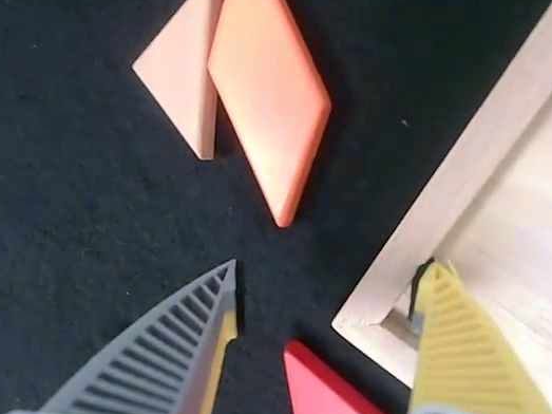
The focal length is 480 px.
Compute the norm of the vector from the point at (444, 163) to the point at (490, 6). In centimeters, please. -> approximately 3.5 centimeters
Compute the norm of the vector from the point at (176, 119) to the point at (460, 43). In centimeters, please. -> approximately 7.5 centimeters
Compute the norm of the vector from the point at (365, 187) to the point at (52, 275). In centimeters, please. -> approximately 11.9 centimeters
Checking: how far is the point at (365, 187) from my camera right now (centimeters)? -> approximately 12.4 centimeters
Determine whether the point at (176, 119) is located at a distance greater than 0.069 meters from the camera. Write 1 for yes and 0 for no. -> 1
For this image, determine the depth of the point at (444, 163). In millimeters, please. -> approximately 116 millimeters
